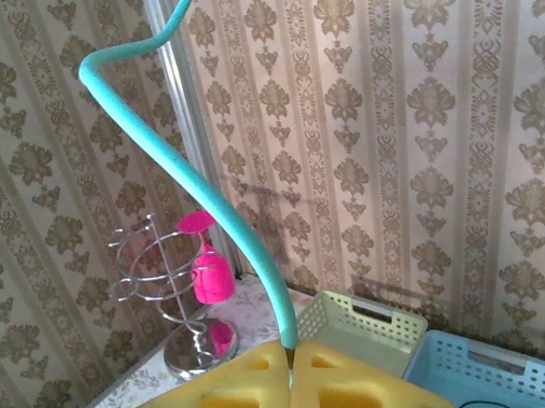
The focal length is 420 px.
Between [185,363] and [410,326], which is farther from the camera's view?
[185,363]

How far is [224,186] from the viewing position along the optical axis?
97.0cm

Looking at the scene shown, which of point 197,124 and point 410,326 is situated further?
point 197,124

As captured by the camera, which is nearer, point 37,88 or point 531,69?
point 531,69

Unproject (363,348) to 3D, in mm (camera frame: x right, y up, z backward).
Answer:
(166, -263, -760)

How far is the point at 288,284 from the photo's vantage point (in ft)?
3.25

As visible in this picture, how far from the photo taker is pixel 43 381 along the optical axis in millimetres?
759

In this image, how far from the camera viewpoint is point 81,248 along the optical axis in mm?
773

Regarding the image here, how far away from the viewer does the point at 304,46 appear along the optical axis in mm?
671

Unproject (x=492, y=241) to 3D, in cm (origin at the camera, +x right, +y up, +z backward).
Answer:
(33.4, -5.7, -62.5)

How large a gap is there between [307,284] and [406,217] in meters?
0.33

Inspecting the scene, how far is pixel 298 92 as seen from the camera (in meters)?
0.72

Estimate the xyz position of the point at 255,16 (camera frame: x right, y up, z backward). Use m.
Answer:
(-0.028, 0.312, -0.700)

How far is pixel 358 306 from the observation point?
78.0 centimetres

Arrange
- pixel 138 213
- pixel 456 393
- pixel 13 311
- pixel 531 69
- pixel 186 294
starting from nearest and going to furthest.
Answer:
pixel 531 69
pixel 456 393
pixel 13 311
pixel 138 213
pixel 186 294

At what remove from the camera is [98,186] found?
2.558 ft

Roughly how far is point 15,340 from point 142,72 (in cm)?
52.3

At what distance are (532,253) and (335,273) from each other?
1.249 feet

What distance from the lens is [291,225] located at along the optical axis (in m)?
0.89

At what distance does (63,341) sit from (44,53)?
50.3 cm

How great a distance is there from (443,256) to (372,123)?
25.2 centimetres

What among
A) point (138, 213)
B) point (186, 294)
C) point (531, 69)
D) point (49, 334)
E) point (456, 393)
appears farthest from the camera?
point (186, 294)

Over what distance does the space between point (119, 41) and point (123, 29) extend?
0.076 ft
